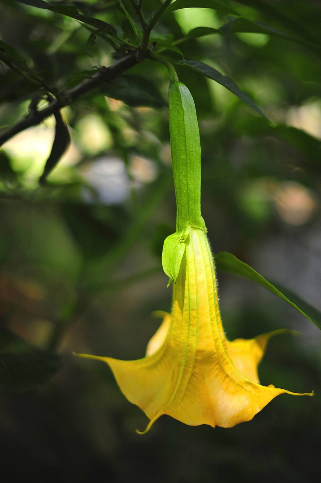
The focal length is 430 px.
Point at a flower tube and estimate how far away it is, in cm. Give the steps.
Position in the image: (195, 317)
Edges: (175, 81), (200, 424)
Apparent size = √((200 - 175)² + (424 - 81)²) = 344 px
Real size ≈ 23.2 cm
Distance from the camera = focal length · real size / apparent size = 430 · 23.2 / 344 = 29.0 cm
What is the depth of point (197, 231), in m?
0.302
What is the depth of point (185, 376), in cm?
29.1
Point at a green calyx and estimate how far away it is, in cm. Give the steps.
Position in the image: (183, 175)
Edges: (174, 280), (185, 86)
Apparent size = √((185 - 174)² + (280 - 86)²) = 194 px
Real size ≈ 13.1 cm
Distance from the camera = focal length · real size / apparent size = 430 · 13.1 / 194 = 29.0 cm
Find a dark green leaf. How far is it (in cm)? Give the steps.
Position in the image: (223, 82)
Edges: (183, 59), (267, 119)
Apparent size = √((267 - 183)² + (119 - 59)²) = 103 px
Real size ≈ 7.1 cm
Distance from the camera = focal length · real size / apparent size = 430 · 7.1 / 103 = 29.6 cm
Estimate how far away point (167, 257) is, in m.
0.291
